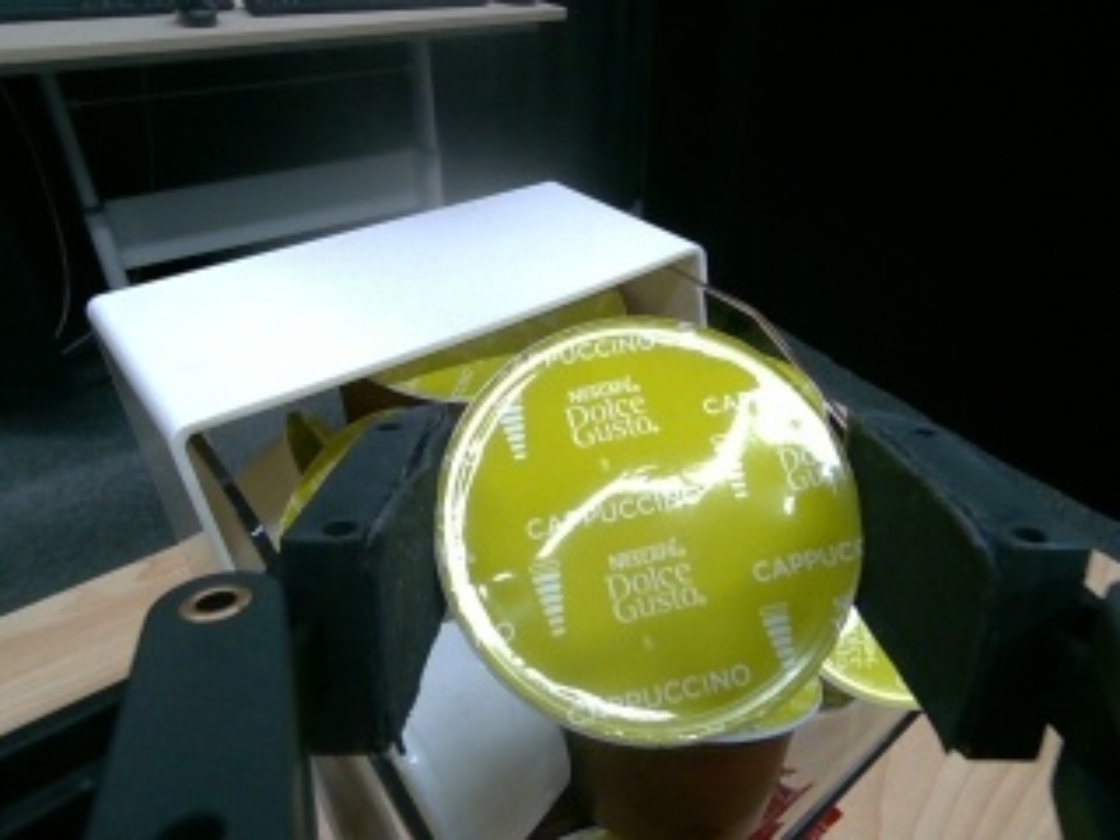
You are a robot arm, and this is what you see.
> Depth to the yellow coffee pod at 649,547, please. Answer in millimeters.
roughly 78 mm
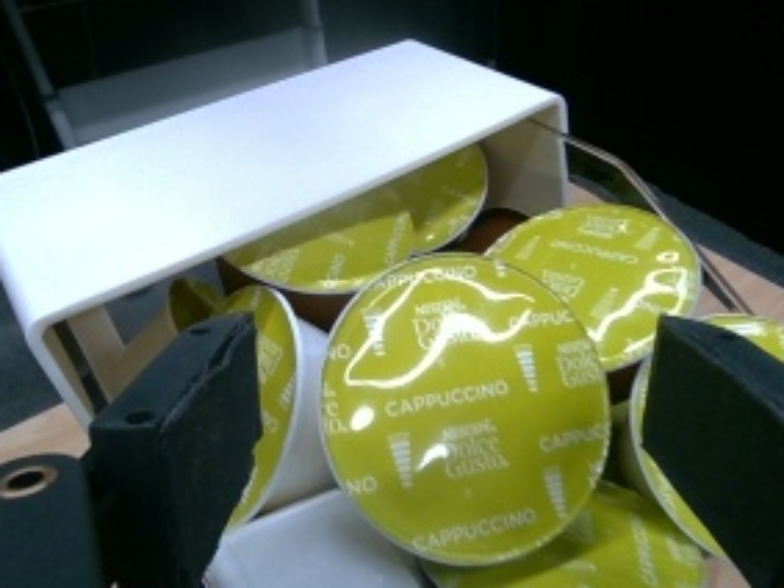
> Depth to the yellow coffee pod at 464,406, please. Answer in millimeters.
roughly 101 mm
